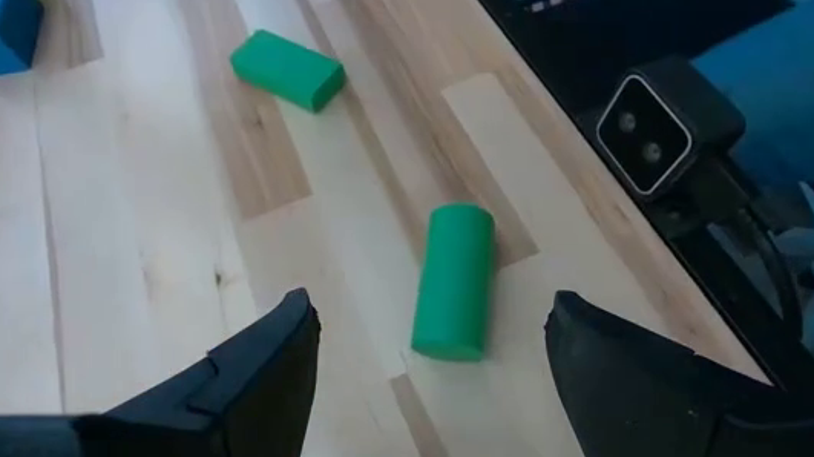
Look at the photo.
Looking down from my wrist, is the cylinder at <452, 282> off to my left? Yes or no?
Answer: No
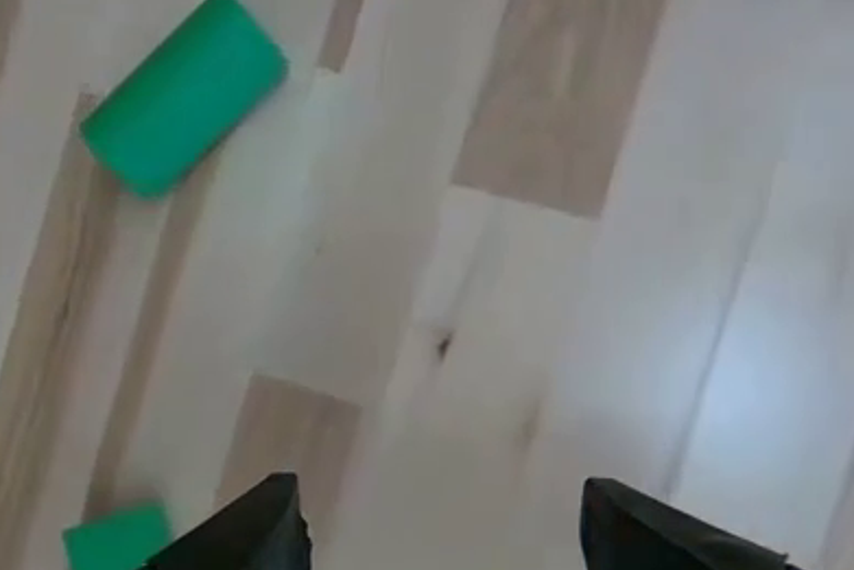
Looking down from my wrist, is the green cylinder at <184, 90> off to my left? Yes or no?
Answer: Yes
